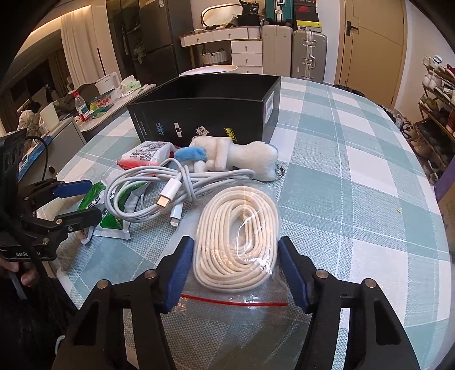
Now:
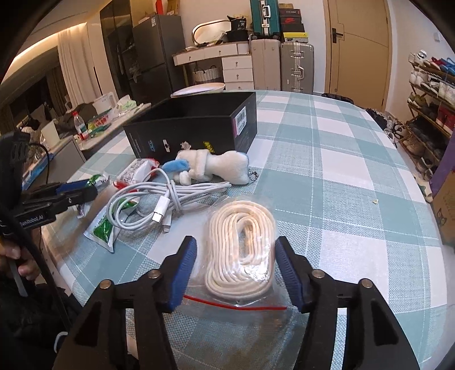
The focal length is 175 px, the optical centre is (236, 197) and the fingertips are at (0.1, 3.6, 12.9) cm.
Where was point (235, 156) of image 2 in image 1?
[263, 148]
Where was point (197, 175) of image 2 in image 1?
[218, 168]
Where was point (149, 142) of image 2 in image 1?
[157, 124]
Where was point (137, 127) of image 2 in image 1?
[142, 107]
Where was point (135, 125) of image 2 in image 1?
[141, 104]
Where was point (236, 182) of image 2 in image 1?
[262, 179]
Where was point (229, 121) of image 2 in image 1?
[260, 106]
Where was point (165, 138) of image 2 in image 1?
[177, 121]
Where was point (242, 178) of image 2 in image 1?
[270, 175]
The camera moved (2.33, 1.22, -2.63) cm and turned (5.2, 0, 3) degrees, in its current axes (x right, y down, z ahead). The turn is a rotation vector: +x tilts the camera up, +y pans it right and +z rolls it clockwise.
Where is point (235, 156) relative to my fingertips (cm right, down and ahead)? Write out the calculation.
In image 1: (263, 148)
Lens distortion: small
With the camera's turn undone = (263, 148) rotated by (-5.2, 0, -3) degrees = (260, 163)
Disparity in x = 260 - 235 = 25 px
Pixels from centre = 260 - 236 = 24 px
Depth = (focal length * move right - pixels from centre * move ahead) / disparity = (175 * 2.33 - 24 * (-2.63)) / 25 = (407.75 - (-63.12)) / 25 = 470.87 / 25 = 18.8 cm
Right of the camera = (x - centre x) * depth / focal length = (235 - 236) * 18.8 / 175 = -0.1 cm
Down from the camera = (y - centre y) * depth / focal length = (156 - 197) * 18.8 / 175 = -4.4 cm
From the fingertips = (right, down, depth) - fingertips = (-0.1, -4.4, 18.8) - (0.1, 3.6, 12.9) = (-0.2, -8.0, 5.9) cm
Is that point where the fingertips would close? no
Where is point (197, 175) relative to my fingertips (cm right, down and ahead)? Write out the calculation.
In image 1: (218, 168)
Lens distortion: small
With the camera's turn undone = (218, 168) rotated by (-5.2, 0, -3) degrees = (217, 185)
Disparity in x = 217 - 197 = 20 px
Pixels from centre = 217 - 236 = -19 px
Depth = (focal length * move right - pixels from centre * move ahead) / disparity = (175 * 2.33 - (-19) * (-2.63)) / 20 = (407.75 - 49.97) / 20 = 357.78 / 20 = 17.9 cm
Right of the camera = (x - centre x) * depth / focal length = (197 - 236) * 17.9 / 175 = -4.0 cm
Down from the camera = (y - centre y) * depth / focal length = (175 - 197) * 17.9 / 175 = -2.3 cm
From the fingertips = (right, down, depth) - fingertips = (-4.0, -2.3, 17.9) - (0.1, 3.6, 12.9) = (-4.1, -5.9, 5.0) cm
Is that point where the fingertips would close? no
